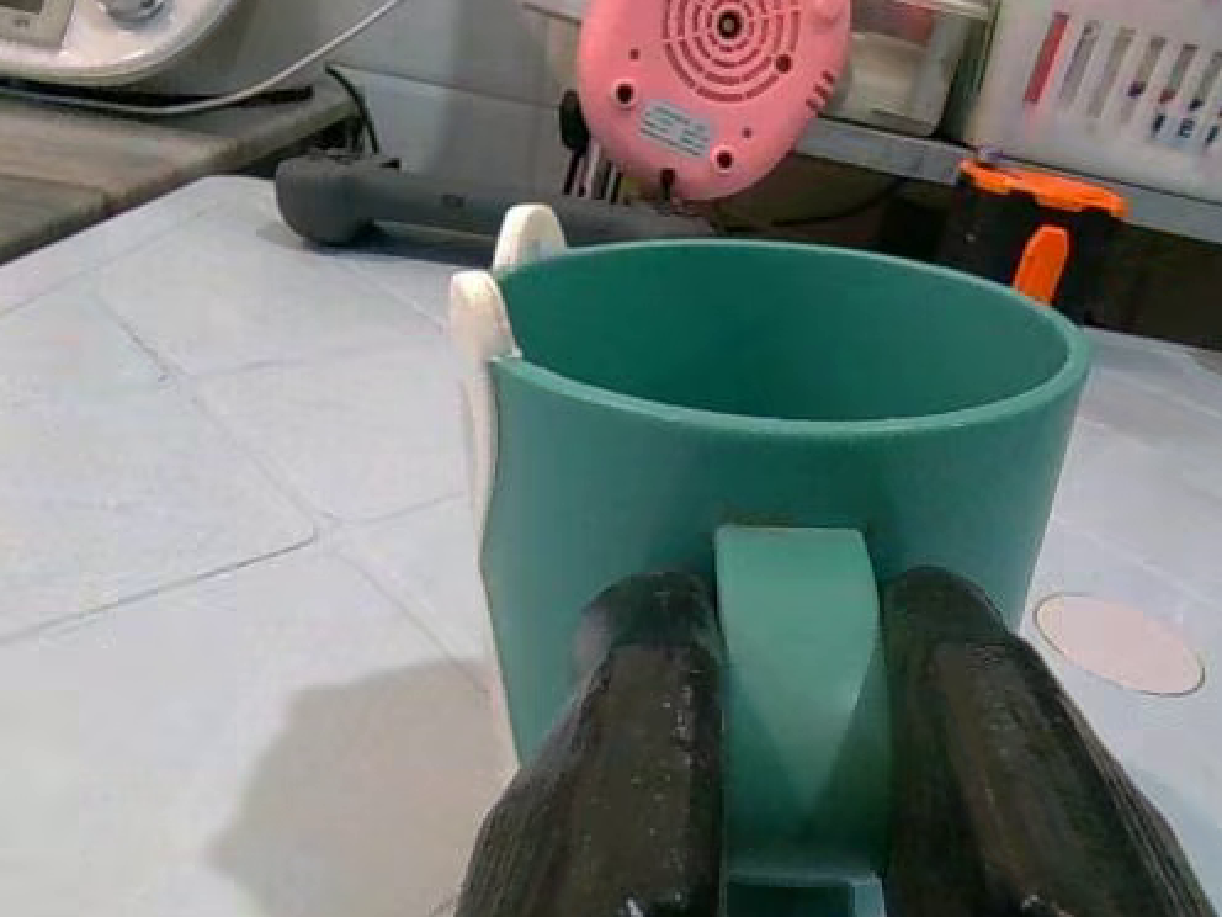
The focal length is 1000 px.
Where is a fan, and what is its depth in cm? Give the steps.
Location: (705, 77)
Opposite edges: (580, 89), (831, 89)
Size in pixels = 831 - 580 = 251 px
Actual size ≈ 13.1 cm
Distance from the camera = focal length × actual size / size in pixels = 1000 × 13.1 / 251 = 52.2 cm
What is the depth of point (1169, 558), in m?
0.340
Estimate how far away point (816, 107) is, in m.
0.526
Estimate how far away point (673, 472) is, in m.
0.096
